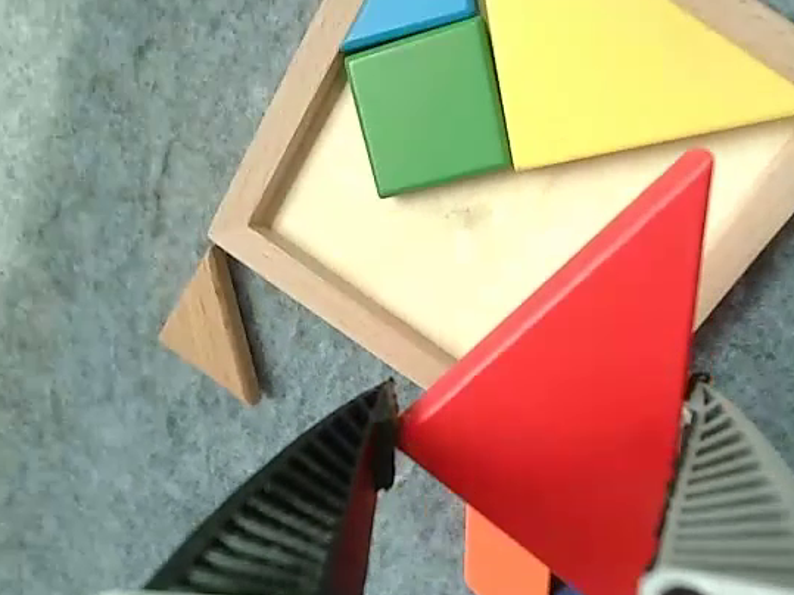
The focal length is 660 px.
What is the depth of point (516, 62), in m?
0.154
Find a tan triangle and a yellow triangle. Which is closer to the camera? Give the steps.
Tan triangle: at (217, 327), depth: about 19.2 cm
Yellow triangle: at (613, 62), depth: about 15.0 cm
Comparison: 15.0 < 19.2
Closer: yellow triangle
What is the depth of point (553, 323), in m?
0.112
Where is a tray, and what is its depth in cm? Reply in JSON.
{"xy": [326, 304], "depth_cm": 18.3}
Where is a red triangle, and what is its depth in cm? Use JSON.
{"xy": [584, 423], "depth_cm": 11.9}
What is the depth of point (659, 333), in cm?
11.2
